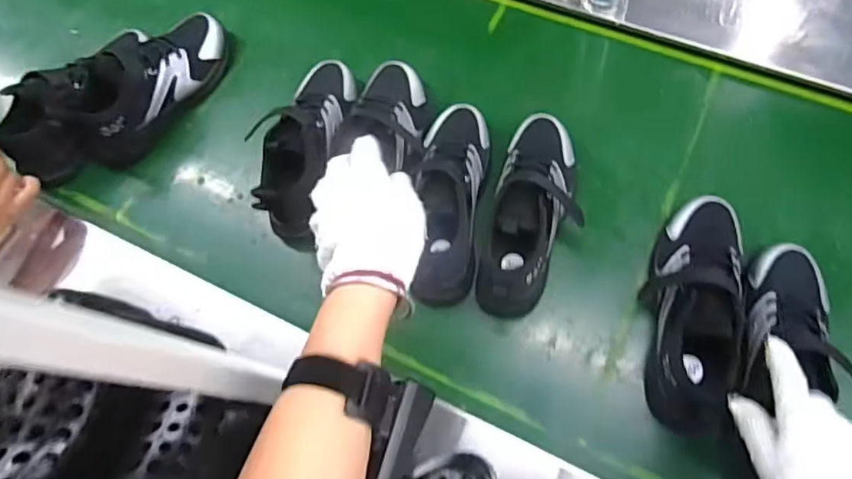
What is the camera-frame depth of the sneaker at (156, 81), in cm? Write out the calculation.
Edge pixels: (85, 151), (218, 20)
Real size parallel to the image plane ≈ 26.6 cm
Apparent size = √((218 − 85)² + (151 − 20)²) = 187 px
Focal length ≈ 560 px
Depth = focal length × real size ÷ apparent size = 560 × 26.6 ÷ 187 = 79.7 cm
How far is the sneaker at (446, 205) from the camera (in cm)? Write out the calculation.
Edge pixels: (460, 103), (435, 307)
Real size parallel to the image plane ≈ 25.1 cm
Apparent size = √((460 − 435)² + (307 − 103)²) = 206 px
Depth = focal length × real size ÷ apparent size = 560 × 25.1 ÷ 206 = 68.2 cm
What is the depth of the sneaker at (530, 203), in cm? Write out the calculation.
Edge pixels: (555, 116), (509, 319)
Real size parallel to the image plane ≈ 25.0 cm
Apparent size = √((555 − 509)² + (319 − 116)²) = 208 px
Depth = focal length × real size ÷ apparent size = 560 × 25.0 ÷ 208 = 67.3 cm
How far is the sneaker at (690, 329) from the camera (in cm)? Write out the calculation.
Edge pixels: (686, 203), (698, 433)
Real size parallel to the image plane ≈ 25.1 cm
Apparent size = √((698 − 686)² + (433 − 203)²) = 230 px
Depth = focal length × real size ÷ apparent size = 560 × 25.1 ÷ 230 = 61.1 cm
